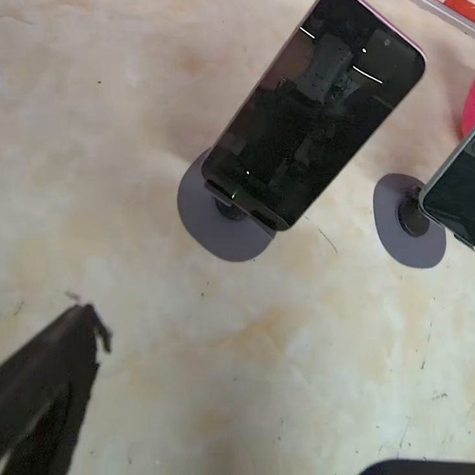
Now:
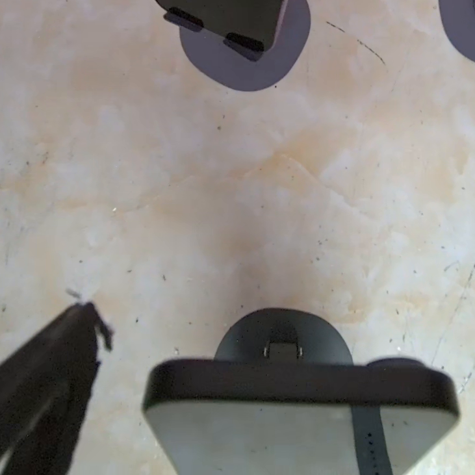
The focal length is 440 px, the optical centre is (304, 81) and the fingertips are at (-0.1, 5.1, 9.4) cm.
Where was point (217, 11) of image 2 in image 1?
[249, 190]
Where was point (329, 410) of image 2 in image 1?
out of view
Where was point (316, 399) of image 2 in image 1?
out of view
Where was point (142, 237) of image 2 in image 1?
[113, 411]
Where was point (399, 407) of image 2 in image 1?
out of view
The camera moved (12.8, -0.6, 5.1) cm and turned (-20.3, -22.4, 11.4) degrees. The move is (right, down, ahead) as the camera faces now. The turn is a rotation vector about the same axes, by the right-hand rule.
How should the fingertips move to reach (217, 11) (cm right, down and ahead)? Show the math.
In image 1: (249, 190)
Lens distortion: small
With the camera's turn undone = (249, 190) rotated by (20.3, 22.4, -11.4) degrees = (431, 23)
Parallax in x = 431 − 217 = 214 px
Pixels from centre = 431 − 304 = 127 px
Depth = (focal length × move right − pixels from centre × move ahead) / parallax = (440 × 12.8 − 127 × 5.1) / 214 = (5632 − 647.7) / 214 = 4984.3 / 214 = 23.3 cm
Right of the camera ≈ -4.6 cm
Down from the camera ≈ -3.5 cm
From the fingertips = (right, down, depth) − fingertips = (-4.6, -3.5, 23.3) − (-0.1, 5.1, 9.4) = (-4.5, -8.6, 13.9) cm
Between the fingers? no
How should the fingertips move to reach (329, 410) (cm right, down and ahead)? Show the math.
In image 1: out of view, so can't triangulate
Estimated depth ≈ 9.1 cm
Right of the camera ≈ 0.5 cm
Down from the camera ≈ 6.4 cm
From the fingertips = (right, down, depth) − fingertips = (0.5, 6.4, 9.1) − (-0.1, 5.1, 9.4) = (0.6, 1.3, -0.3) cm
Between the fingers? maybe
